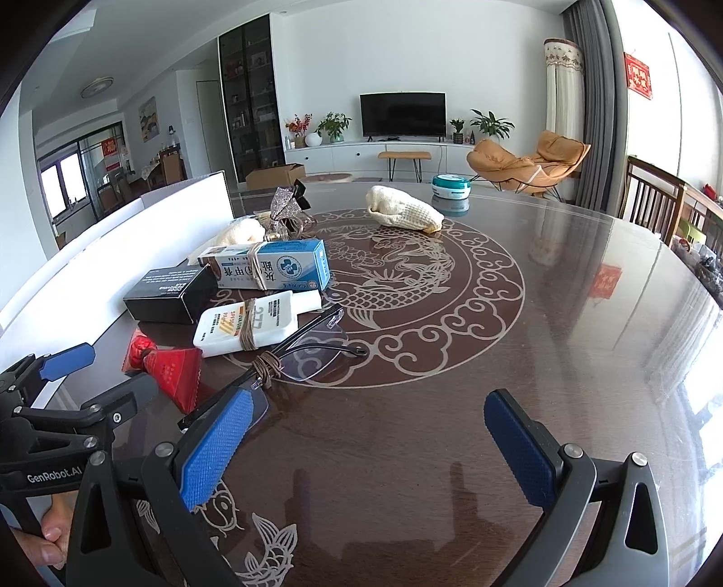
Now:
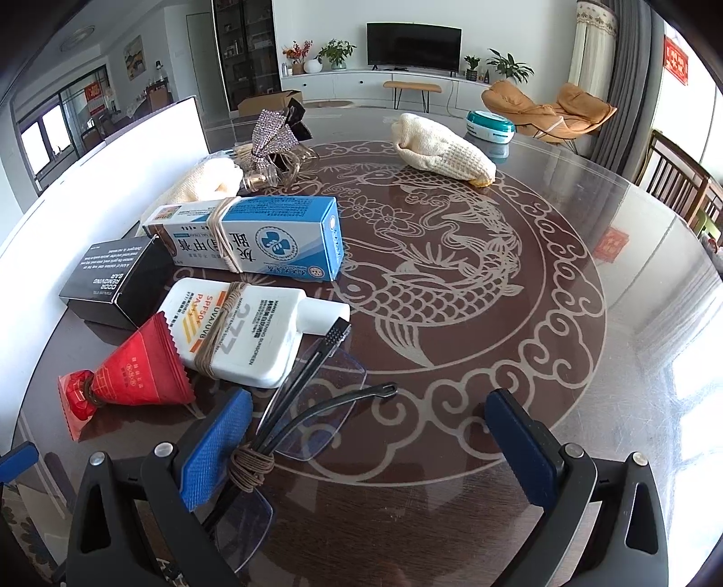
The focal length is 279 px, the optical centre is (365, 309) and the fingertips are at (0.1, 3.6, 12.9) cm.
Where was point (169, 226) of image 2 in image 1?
[219, 258]
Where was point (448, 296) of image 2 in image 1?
[394, 295]
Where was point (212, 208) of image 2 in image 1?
[249, 247]
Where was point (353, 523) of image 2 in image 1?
[325, 410]
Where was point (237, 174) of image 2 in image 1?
[261, 231]
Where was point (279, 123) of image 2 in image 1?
[288, 197]
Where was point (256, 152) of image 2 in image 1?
[273, 217]
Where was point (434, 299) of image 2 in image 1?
[385, 297]
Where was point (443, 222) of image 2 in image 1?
[398, 257]
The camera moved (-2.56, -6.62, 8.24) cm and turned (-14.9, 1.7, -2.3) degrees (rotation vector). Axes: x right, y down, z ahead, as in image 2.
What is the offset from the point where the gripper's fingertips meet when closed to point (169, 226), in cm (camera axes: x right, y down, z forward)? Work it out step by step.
In image 1: (219, 258)
Lens distortion: too large to triangulate
Depth ~ 13.8 cm
Right of the camera ~ -12.4 cm
Down from the camera ~ -5.2 cm
From the fingertips = (right, down, depth) - fingertips = (-12.4, -5.2, 13.8) - (0.1, 3.6, 12.9) = (-12.5, -8.8, 0.9) cm
Would the fingertips close on that exact spot? no
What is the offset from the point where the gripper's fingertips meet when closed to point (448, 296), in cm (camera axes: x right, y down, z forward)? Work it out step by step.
In image 1: (394, 295)
Lens distortion: small
Corrected for the turn = (394, 295) rotated by (14.9, -1.7, 2.3) degrees = (389, 221)
Parallax in y = 221 - 296 = -75 px
Pixels from centre = 221 - 309 = -88 px
Depth = (focal length * move down - pixels from centre * move ahead) / parallax = (279 * (-6.62) - (-88) * 8.24) / (-75) = (-1846.98 - (-725.12)) / (-75) = -1121.86 / (-75) = 15.0 cm
Right of the camera ~ 4.6 cm
Down from the camera ~ -0.7 cm
From the fingertips = (right, down, depth) - fingertips = (4.6, -0.7, 15.0) - (0.1, 3.6, 12.9) = (4.5, -4.3, 2.1) cm
Would the fingertips close on that exact spot? no
